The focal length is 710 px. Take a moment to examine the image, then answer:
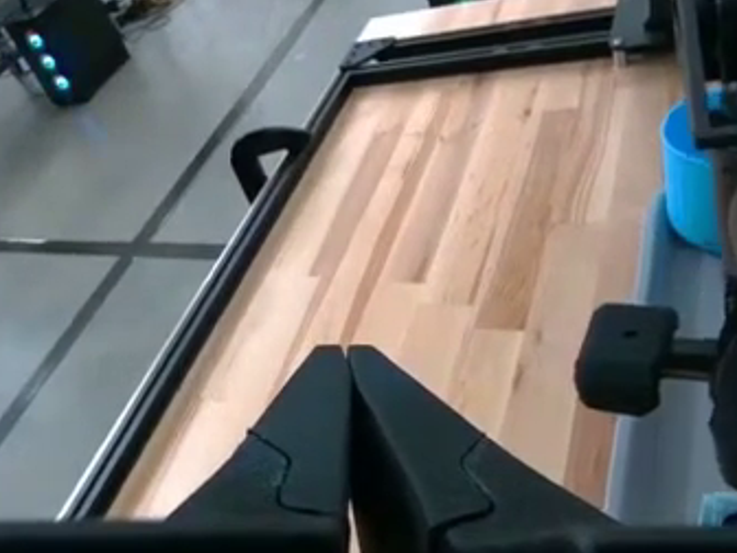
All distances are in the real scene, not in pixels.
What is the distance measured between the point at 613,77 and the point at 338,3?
2.890m

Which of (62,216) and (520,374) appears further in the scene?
(62,216)

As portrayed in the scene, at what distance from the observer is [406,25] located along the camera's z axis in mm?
953

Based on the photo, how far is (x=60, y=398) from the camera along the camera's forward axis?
75.86 inches

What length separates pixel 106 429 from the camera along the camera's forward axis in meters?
1.793

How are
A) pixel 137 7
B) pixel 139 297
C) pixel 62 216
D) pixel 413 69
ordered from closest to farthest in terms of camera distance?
pixel 413 69 → pixel 139 297 → pixel 62 216 → pixel 137 7

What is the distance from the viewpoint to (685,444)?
44.3 cm

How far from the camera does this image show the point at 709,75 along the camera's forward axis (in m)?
0.270

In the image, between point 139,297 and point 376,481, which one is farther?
point 139,297

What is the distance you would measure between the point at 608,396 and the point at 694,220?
0.737 ft

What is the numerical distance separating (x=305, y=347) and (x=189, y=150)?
232.3 centimetres

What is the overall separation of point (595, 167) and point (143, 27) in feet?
12.674

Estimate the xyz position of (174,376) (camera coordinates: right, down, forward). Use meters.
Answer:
(-0.170, 0.087, 0.607)

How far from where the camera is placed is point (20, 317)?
2.274m

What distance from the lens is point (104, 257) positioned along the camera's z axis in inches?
93.62

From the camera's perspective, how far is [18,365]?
2.087m

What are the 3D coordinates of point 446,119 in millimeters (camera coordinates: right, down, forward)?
(82, -170, 779)

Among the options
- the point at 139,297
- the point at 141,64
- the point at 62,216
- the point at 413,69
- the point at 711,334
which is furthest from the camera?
the point at 141,64

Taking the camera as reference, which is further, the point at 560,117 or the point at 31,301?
the point at 31,301

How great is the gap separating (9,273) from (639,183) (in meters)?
2.428

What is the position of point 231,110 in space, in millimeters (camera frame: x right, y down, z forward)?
(-575, -691, 2905)

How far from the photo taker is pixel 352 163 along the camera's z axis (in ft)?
2.537

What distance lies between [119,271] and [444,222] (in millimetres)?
1867
